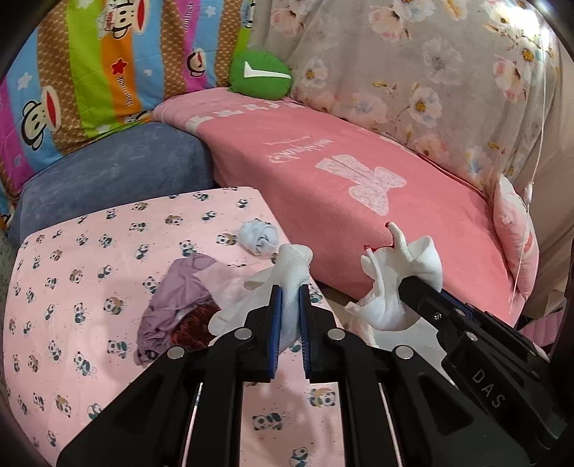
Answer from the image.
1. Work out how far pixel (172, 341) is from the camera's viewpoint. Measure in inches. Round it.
About 8 inches from the camera.
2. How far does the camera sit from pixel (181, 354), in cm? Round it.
Estimated at 6 centimetres.
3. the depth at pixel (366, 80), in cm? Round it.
The depth is 78 centimetres.
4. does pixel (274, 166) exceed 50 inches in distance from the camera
No
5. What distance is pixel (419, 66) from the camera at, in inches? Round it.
23 inches.
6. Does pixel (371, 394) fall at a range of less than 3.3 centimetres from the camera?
No
